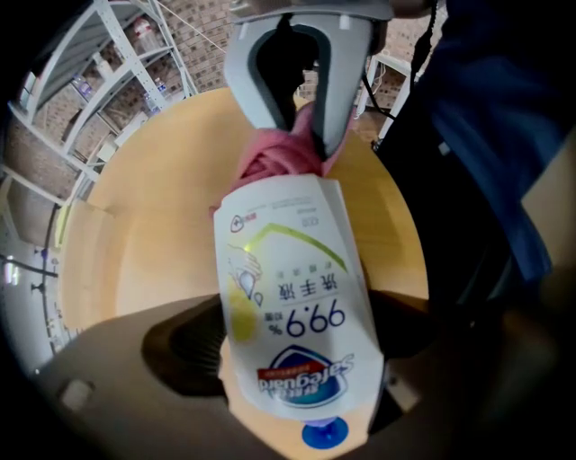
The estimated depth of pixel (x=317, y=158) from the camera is 2.5 in.
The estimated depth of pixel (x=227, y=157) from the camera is 6.0 in.
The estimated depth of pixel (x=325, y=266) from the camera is 2.0 in.
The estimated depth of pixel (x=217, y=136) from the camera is 6.6 in.
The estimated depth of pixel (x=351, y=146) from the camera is 5.9 in.
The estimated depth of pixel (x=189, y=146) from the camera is 6.5 in.
